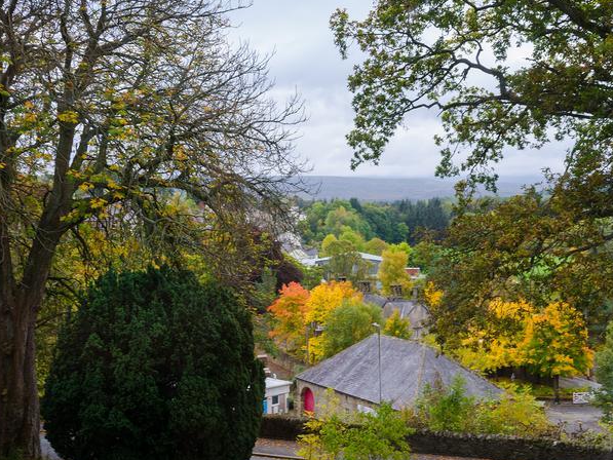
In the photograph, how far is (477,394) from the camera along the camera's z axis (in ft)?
84.1

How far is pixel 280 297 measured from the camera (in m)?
48.8

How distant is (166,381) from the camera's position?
966 cm

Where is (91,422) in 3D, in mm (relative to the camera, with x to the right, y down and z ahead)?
(-2769, 2511, 9409)

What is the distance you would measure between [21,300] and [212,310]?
4.60 metres

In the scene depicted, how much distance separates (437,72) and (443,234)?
3103 millimetres

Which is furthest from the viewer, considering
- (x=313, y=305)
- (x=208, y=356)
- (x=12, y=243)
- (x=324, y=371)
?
(x=313, y=305)

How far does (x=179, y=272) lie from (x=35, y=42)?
4.98 meters

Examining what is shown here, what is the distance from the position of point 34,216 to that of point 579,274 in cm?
943

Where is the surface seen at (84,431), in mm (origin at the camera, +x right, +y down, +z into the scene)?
(-2887, 2655, 9505)

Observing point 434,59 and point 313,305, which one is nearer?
point 434,59

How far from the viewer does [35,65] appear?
11.1 metres

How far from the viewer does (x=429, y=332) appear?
1190cm

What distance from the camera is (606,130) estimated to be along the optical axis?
11.1 m

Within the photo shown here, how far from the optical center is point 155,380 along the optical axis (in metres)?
9.50

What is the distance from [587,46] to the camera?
10765 millimetres

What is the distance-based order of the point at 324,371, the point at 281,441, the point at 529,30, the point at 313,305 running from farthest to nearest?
the point at 313,305 > the point at 324,371 > the point at 281,441 > the point at 529,30

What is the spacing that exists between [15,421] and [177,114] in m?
6.20

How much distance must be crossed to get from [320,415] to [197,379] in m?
15.4

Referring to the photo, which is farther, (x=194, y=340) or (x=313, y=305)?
(x=313, y=305)

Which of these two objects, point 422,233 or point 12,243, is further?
point 12,243

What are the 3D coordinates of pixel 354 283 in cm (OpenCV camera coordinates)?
(450, 495, 6303)

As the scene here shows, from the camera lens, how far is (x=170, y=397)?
31.4ft
